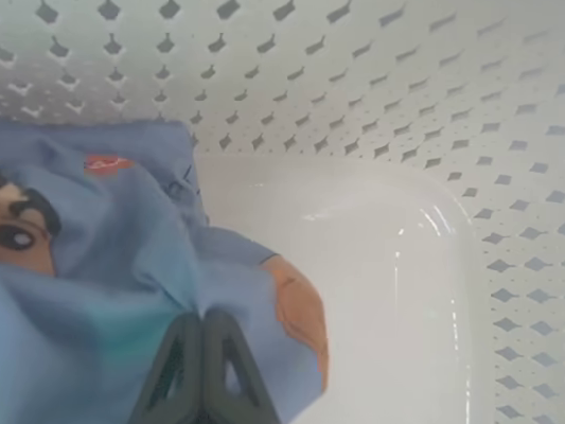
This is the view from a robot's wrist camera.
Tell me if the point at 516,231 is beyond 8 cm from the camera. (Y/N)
Y
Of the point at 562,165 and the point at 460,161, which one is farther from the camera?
the point at 460,161
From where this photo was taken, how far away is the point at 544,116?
18 cm
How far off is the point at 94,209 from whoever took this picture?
14 cm
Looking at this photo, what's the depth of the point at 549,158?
18 cm
